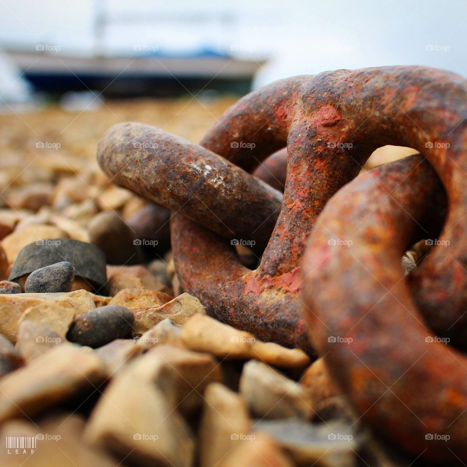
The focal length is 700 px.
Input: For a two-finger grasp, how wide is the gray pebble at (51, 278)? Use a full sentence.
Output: To fit around the gray pebble at (51, 278), the fingers should spread 1.3 centimetres.
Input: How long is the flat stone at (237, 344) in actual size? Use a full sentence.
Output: The estimate for the length of the flat stone at (237, 344) is 5.7 centimetres.
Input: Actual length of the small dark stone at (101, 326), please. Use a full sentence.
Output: Along its longest axis, the small dark stone at (101, 326) measures 3.0 centimetres.
